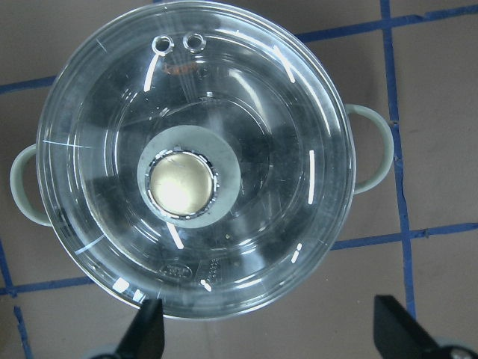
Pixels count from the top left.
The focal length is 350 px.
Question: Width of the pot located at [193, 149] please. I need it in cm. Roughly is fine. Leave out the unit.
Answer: 25

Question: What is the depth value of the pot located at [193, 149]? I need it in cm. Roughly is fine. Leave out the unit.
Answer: 22

